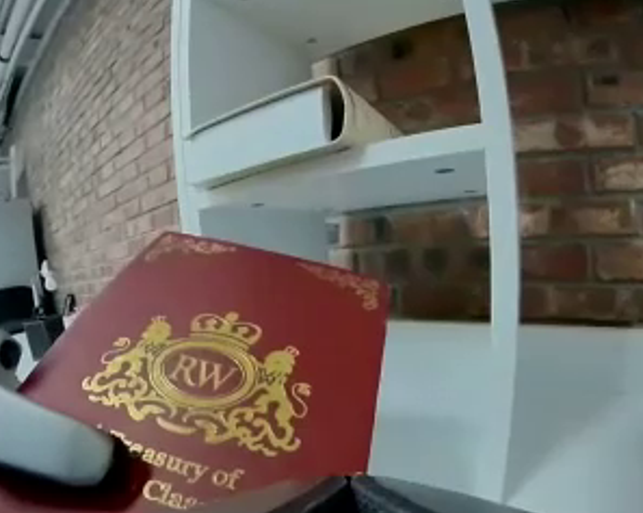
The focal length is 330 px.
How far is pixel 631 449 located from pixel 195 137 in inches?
18.66

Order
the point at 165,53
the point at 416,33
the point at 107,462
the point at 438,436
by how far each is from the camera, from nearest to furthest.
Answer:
the point at 107,462
the point at 438,436
the point at 416,33
the point at 165,53

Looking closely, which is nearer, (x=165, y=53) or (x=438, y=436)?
(x=438, y=436)

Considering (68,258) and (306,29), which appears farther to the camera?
(68,258)

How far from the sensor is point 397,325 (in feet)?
1.502

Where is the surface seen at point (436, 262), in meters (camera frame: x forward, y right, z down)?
(0.486, 0.176, 0.007)

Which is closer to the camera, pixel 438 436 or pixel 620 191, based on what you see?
pixel 438 436

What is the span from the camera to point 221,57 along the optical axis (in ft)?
1.130

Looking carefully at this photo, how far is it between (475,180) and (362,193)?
0.108m

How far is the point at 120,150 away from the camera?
3.369 feet

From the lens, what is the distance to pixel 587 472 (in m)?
0.176

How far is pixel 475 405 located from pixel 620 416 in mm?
158

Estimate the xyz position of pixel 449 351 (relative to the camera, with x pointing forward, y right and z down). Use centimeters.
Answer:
(40.6, 17.2, 12.6)

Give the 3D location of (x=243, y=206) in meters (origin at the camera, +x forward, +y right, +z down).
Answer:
(0.335, -0.079, -0.051)

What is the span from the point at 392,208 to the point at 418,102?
0.171 metres

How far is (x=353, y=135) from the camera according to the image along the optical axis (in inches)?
8.27

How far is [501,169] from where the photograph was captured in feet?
0.544

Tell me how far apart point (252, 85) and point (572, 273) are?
480mm

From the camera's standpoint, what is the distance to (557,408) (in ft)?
0.903

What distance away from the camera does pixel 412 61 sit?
0.480 m

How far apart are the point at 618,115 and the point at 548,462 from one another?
0.437 m

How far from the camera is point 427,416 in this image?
30.3 cm

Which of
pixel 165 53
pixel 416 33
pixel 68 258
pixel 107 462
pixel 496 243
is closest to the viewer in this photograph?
pixel 107 462
